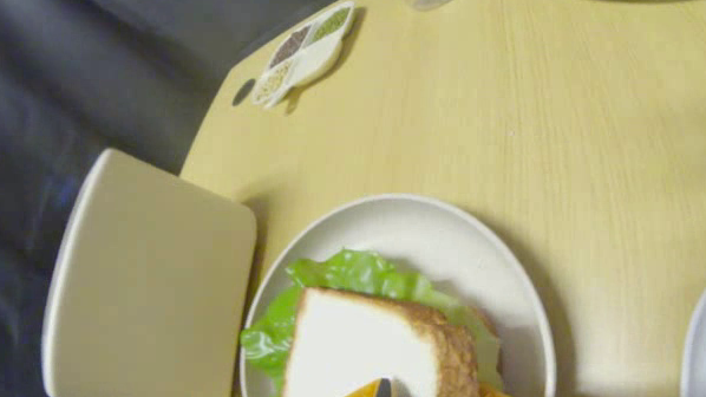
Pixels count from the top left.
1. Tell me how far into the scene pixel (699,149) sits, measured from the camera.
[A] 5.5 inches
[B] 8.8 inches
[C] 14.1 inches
A
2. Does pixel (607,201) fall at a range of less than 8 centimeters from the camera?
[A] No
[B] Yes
A
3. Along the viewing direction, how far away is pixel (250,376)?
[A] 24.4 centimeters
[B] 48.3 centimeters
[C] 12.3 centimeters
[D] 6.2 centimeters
A
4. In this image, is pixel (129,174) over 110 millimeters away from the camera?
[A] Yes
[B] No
A
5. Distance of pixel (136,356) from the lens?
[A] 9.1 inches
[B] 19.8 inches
A
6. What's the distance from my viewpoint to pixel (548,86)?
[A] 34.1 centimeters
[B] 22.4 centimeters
B
